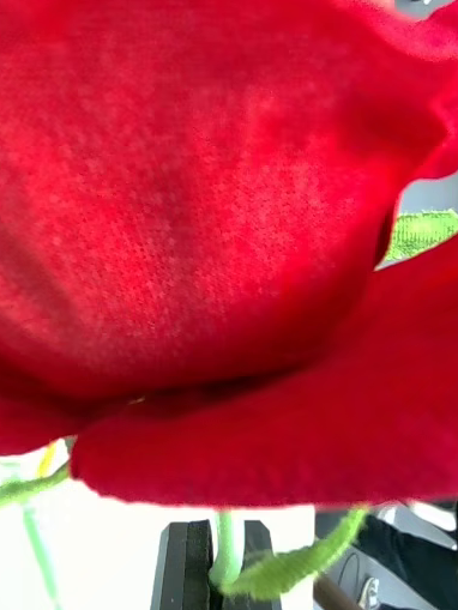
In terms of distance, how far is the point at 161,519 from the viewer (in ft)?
0.857

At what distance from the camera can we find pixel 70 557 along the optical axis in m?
0.219

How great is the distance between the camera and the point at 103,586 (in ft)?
0.774

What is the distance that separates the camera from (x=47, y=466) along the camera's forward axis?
8.07 inches

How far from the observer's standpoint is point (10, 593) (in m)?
0.196

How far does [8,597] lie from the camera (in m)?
0.196

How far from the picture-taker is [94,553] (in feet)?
0.752

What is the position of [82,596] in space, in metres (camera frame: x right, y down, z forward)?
(-0.072, 0.143, 0.227)

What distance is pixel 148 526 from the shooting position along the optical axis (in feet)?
0.836

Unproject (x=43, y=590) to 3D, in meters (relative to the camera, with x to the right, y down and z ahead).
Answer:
(-0.084, 0.130, 0.209)

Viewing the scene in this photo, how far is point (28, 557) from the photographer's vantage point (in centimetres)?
20.1
